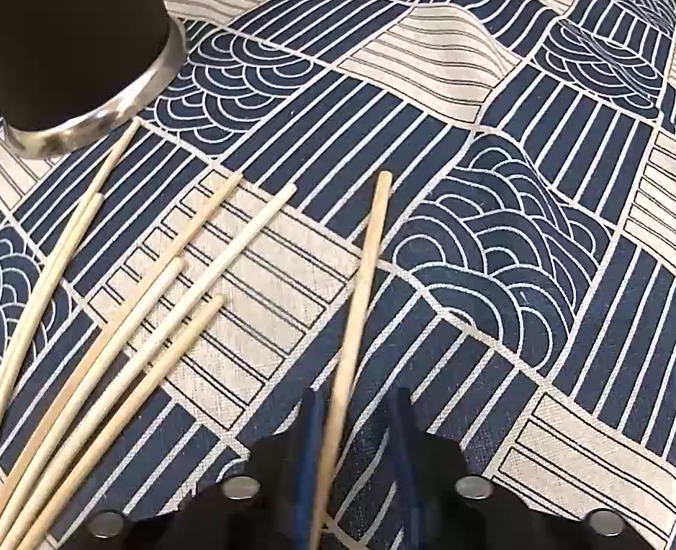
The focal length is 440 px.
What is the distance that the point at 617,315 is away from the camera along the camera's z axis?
0.136 metres

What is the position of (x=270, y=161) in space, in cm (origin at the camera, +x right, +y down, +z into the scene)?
(-2.6, -4.4, 16.8)

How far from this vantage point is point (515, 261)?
0.477 ft

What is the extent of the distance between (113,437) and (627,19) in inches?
14.55

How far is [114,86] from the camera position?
0.174m

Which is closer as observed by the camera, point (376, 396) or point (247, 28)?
point (376, 396)

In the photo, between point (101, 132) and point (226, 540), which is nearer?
point (226, 540)

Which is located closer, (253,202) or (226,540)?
(226,540)

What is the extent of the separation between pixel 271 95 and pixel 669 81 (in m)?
0.234

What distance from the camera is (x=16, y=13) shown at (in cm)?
11.6

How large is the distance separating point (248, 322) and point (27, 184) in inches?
5.47

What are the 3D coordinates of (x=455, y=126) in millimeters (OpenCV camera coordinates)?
(48, -62, 172)

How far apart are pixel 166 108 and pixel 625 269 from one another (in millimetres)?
207

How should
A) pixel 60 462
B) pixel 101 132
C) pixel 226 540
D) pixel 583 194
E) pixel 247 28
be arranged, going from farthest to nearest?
pixel 247 28 > pixel 101 132 > pixel 583 194 > pixel 60 462 > pixel 226 540

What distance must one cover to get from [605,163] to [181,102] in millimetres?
193

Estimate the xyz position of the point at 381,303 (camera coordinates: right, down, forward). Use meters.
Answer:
(0.014, 0.009, 0.141)

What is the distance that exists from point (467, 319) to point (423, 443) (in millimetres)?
55

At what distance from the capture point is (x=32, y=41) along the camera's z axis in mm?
131

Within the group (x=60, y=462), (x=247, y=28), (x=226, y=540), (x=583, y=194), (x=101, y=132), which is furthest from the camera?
(x=247, y=28)

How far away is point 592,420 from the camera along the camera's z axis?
121 millimetres

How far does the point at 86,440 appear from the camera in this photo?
123mm

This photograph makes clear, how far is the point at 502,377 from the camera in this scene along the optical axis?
0.423 feet

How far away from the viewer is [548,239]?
0.488 feet
